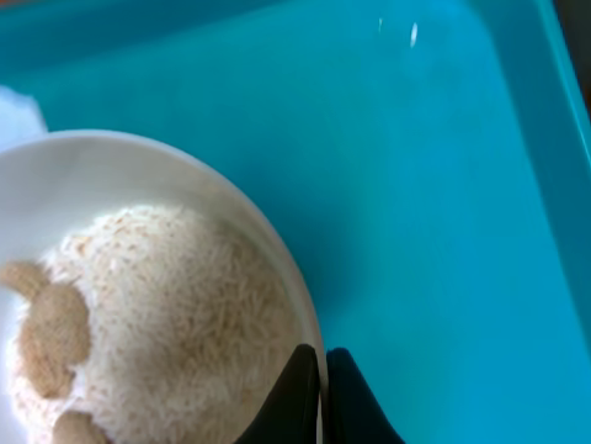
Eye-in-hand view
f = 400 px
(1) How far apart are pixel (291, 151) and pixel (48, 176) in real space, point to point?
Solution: 7.5 centimeters
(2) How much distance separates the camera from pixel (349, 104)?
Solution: 14.4 centimeters
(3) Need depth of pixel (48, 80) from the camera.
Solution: 14.7 centimeters
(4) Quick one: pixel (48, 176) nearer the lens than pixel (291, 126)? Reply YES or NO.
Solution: YES
